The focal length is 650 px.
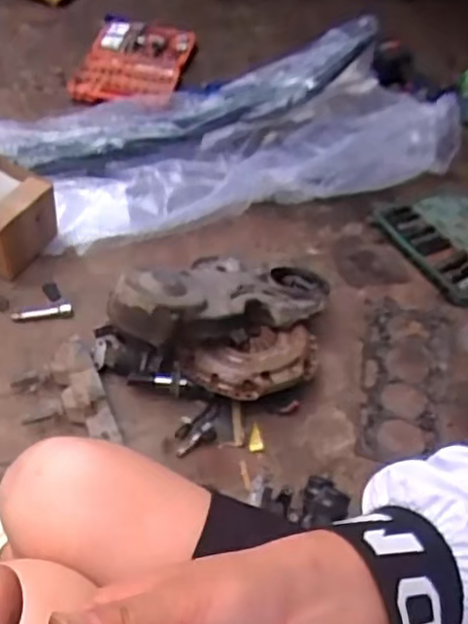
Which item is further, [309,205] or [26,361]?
[309,205]

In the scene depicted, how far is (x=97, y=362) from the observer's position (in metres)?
1.038

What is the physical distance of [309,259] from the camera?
1.319 meters

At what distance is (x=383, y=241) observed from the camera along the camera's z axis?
1.358 metres

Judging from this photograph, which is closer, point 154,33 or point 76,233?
point 76,233

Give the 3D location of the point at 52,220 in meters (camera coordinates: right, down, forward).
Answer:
(-0.330, -0.163, 1.202)

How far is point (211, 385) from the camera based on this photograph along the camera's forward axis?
0.987 meters

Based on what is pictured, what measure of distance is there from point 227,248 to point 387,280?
1.031ft

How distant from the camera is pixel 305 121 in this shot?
1598mm

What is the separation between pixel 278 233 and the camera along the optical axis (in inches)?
53.71

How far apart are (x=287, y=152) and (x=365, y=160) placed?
0.164m

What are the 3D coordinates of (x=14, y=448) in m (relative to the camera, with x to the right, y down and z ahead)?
(-0.326, 0.201, 0.928)

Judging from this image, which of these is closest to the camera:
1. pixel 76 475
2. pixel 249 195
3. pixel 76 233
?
pixel 76 475

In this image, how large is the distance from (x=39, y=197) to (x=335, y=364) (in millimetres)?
577

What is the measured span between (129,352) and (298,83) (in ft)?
2.607

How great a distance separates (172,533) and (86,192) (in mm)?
1024

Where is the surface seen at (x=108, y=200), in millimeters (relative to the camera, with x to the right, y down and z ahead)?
(-251, -214, 1323)

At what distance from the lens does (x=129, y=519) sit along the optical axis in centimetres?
38.4

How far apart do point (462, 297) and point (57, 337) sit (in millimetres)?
747

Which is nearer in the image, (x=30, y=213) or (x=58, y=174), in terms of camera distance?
(x=30, y=213)

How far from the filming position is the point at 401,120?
155.1 centimetres

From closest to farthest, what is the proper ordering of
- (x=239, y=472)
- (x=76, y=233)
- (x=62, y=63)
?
(x=239, y=472), (x=76, y=233), (x=62, y=63)

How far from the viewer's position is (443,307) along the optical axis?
49.58 inches
